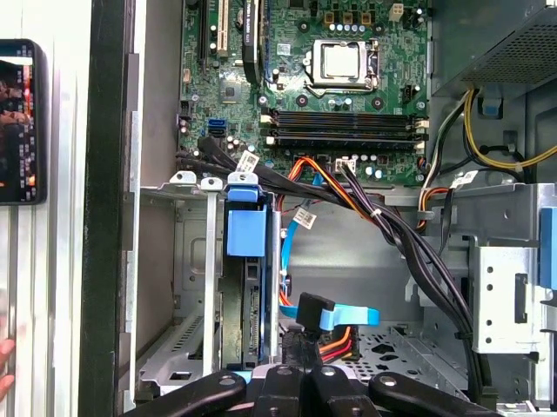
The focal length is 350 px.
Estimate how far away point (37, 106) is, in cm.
34.1
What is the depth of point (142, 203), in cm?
25.5
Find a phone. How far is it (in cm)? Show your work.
Location: (22, 60)
Opposite edges: (23, 39), (23, 204)
Apparent span = 204 - 39 = 165 px
Physical span ≈ 16.4 cm
Depth = focal length × physical span / apparent span = 350 × 16.4 / 165 = 34.8 cm
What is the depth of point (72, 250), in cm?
35.1
